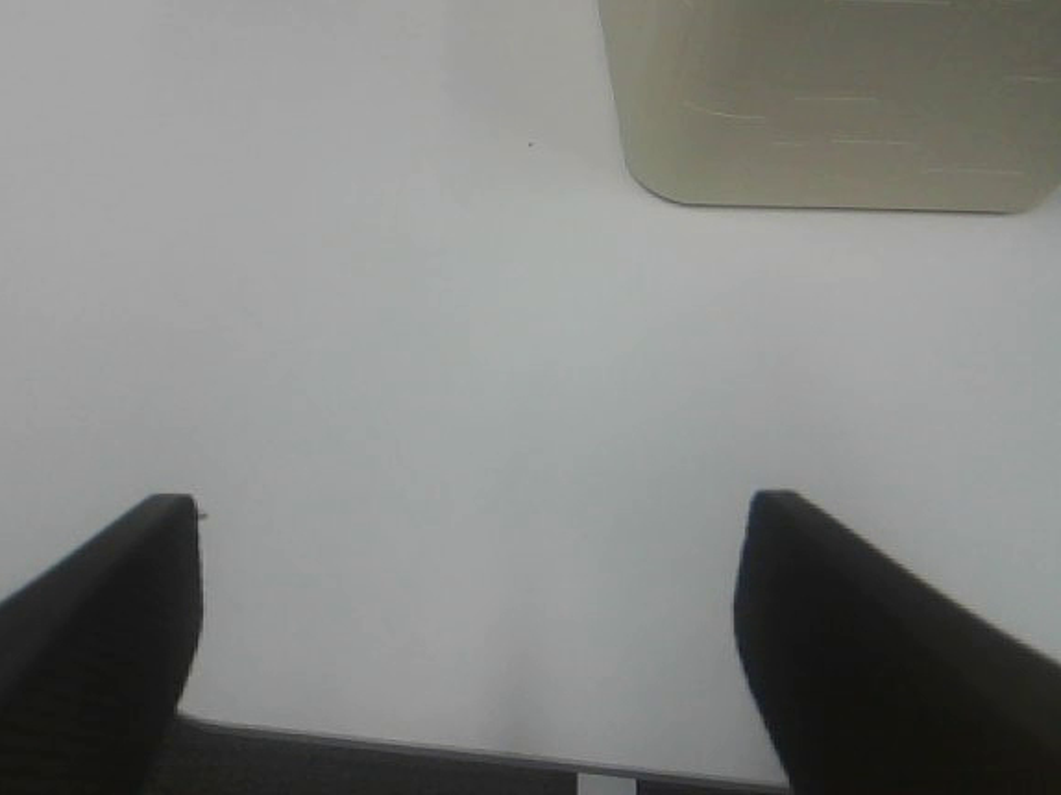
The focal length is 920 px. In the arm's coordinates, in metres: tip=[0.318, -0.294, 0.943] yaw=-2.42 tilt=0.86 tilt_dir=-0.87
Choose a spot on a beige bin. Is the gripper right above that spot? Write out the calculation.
Beige bin: at (823, 58)
Spot straight below the gripper: (435, 723)
Offset right in the image: about 0.145 m
Offset up in the image: about 0.230 m
Image right, in the arm's axes = (cos(yaw), sin(yaw)) = (cos(-2.42), sin(-2.42)) = (-0.751, -0.661)
Image up, in the arm's axes = (-sin(yaw), cos(yaw)) = (0.661, -0.751)
Move = offset right * image right + offset up * image up = 0.145 * (-0.751, -0.661) + 0.230 * (0.661, -0.751) = (0.043, -0.269) m
Goal = tip + move = (0.318, -0.294) + (0.043, -0.269) = (0.361, -0.563) m
Length of the move = sqrt(0.043^2 + (-0.269)^2) = 0.272 m
Lined up (within 0.02 m)? 0.272 >= 0.02, so no
